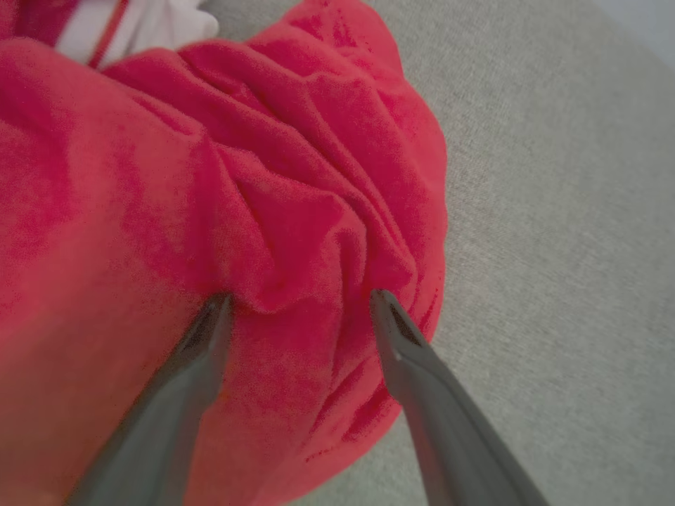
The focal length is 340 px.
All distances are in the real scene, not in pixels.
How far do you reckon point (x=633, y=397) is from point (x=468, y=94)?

~177 mm

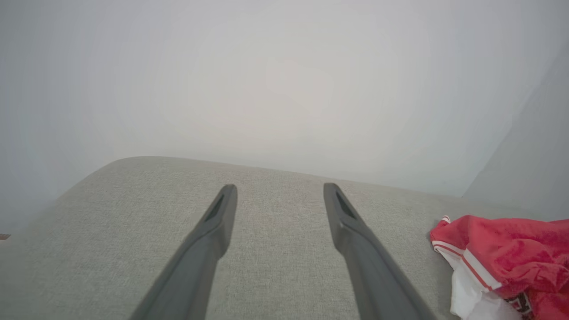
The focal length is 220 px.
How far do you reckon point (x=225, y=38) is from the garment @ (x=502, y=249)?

~591 mm

